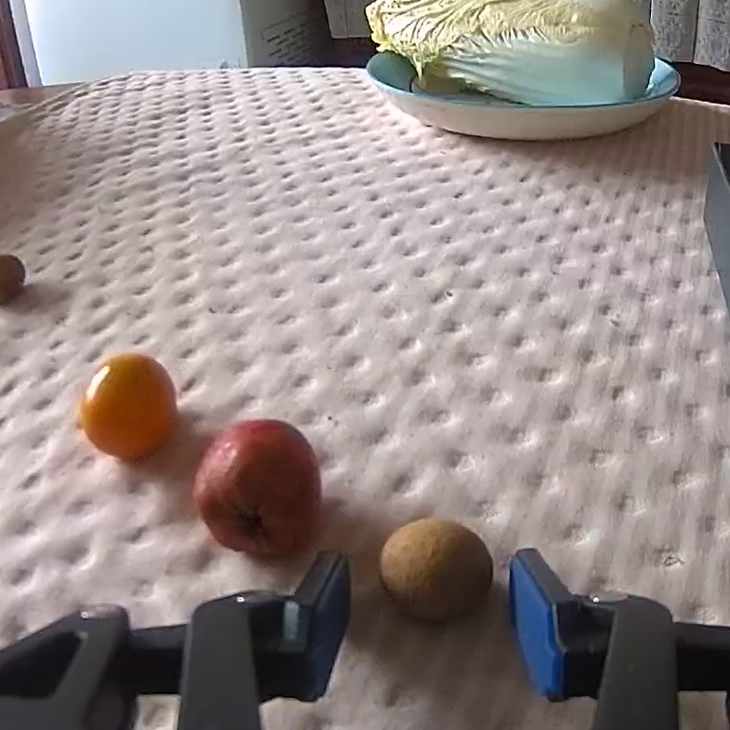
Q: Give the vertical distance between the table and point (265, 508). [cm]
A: ~2 cm
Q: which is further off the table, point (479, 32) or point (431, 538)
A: point (479, 32)
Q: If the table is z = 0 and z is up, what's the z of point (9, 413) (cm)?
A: ~0 cm
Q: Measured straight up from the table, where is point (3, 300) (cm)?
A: ~0 cm
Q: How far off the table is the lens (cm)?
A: ~15 cm
